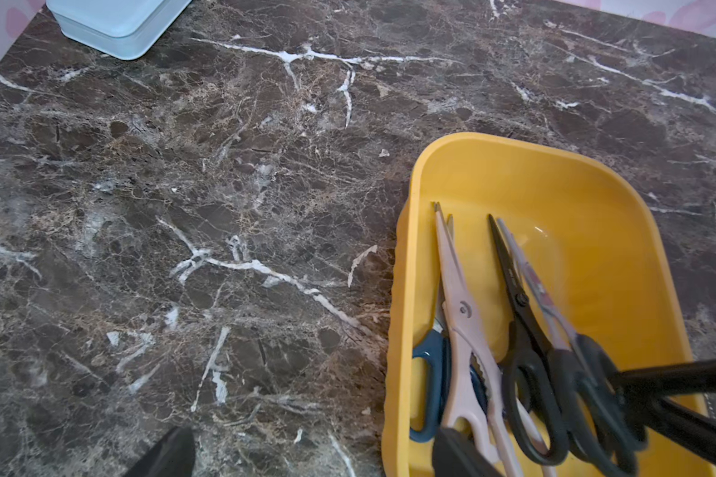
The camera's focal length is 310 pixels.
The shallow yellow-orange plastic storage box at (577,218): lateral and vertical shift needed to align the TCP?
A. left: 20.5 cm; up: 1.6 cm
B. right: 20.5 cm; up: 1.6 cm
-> B
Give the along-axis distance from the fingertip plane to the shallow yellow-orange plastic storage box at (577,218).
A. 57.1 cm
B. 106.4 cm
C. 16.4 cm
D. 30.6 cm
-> C
